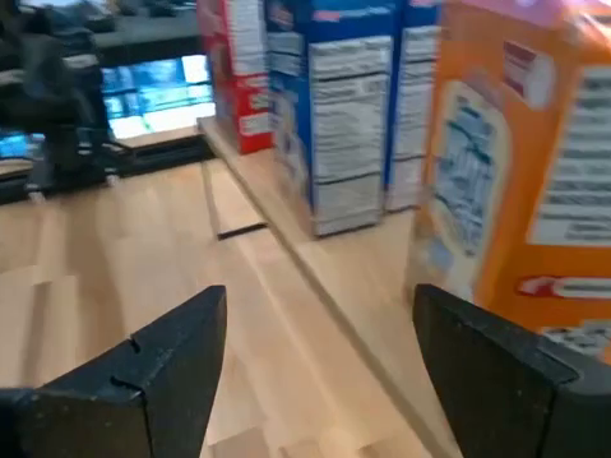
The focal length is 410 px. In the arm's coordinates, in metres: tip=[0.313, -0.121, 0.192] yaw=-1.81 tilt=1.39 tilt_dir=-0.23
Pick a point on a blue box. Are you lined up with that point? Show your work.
Blue box: at (419, 31)
Where the gripper would land if lowered straight down: below the picture
Gap right in the picture ~ 0.052 m
Gap up in the picture ~ 0.121 m
Picture right, in the arm's axes = (cos(yaw), sin(yaw)) = (cos(-1.81), sin(-1.81)) = (-0.237, -0.972)
Picture up, in the arm's axes = (-sin(yaw), cos(yaw)) = (0.972, -0.237)
Move = gap right * picture right + gap up * picture up = 0.052 * (-0.237, -0.972) + 0.121 * (0.972, -0.237) = (0.105, -0.079) m
Goal = tip + move = (0.313, -0.121) + (0.105, -0.079) = (0.418, -0.200) m
Length of the move = sqrt(0.105**2 + (-0.079)**2) = 0.131 m
Lined up (within 0.02 m)? 0.131 >= 0.02, so no
